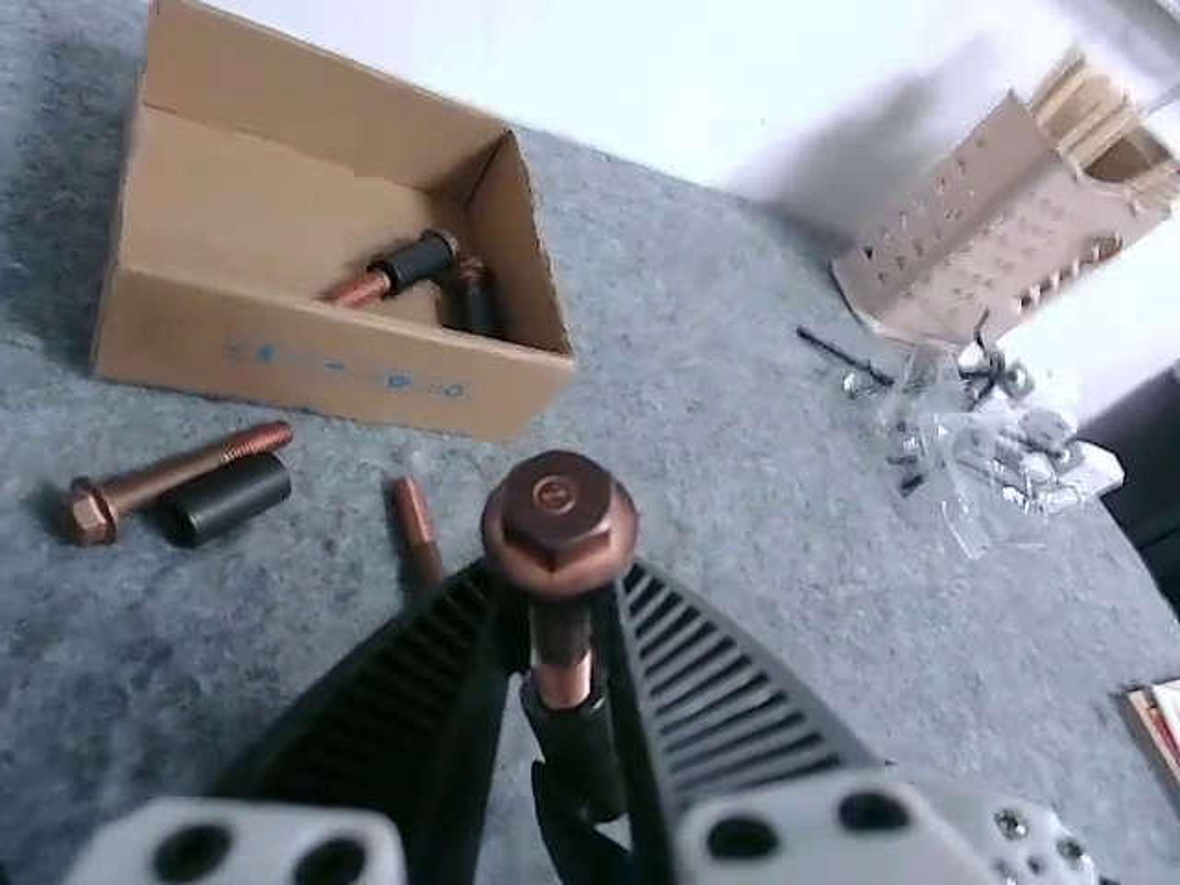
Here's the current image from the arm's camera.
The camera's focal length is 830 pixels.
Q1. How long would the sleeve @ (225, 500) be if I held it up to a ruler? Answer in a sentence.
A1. Taking its longest dimension, the sleeve @ (225, 500) measures about 35 millimetres.

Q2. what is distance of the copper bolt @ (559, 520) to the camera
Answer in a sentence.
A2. From the lens, the copper bolt @ (559, 520) is about 111 millimetres away.

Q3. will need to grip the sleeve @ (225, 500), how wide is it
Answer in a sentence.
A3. The sleeve @ (225, 500) is approximately 18 millimetres in width.

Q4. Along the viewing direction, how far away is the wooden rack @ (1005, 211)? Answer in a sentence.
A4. The wooden rack @ (1005, 211) is at a depth of 508 millimetres.

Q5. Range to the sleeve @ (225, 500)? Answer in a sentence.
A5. The camera depth at the sleeve @ (225, 500) is 246 millimetres.

